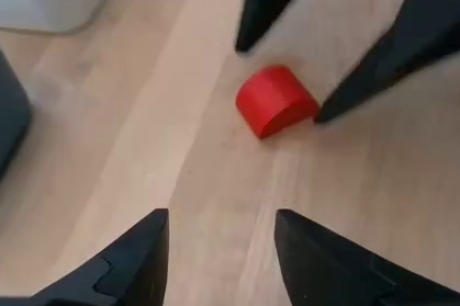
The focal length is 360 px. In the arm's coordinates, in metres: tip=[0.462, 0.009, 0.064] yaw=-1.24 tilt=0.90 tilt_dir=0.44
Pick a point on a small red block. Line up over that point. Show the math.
Small red block: pixel (276, 103)
Going straight down, the gripper lands at: (230, 283)
Offset right in the picture: about 0.031 m
Offset up in the picture: about 0.087 m
Picture right, in the arm's axes = (cos(yaw), sin(yaw)) = (cos(-1.24), sin(-1.24)) = (0.325, -0.946)
Picture up, in the arm's axes = (-sin(yaw), cos(yaw)) = (0.946, 0.325)
Move = offset right * picture right + offset up * picture up = 0.031 * (0.325, -0.946) + 0.087 * (0.946, 0.325) = (0.092, -0.001) m
Target = tip + move = (0.462, 0.009) + (0.092, -0.001) = (0.554, 0.008) m
Distance to move = sqrt(0.092^2 + (-0.001)^2) = 0.092 m
Lined up before moving (within 0.02 m)? 0.092 >= 0.02, so no
